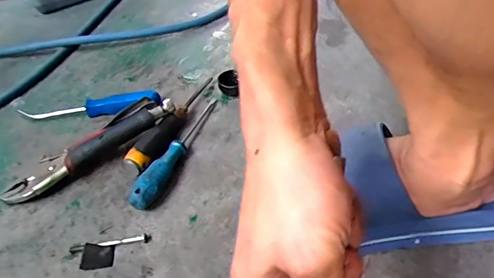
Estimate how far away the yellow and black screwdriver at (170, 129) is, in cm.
54.5
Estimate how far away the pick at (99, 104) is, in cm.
59.1
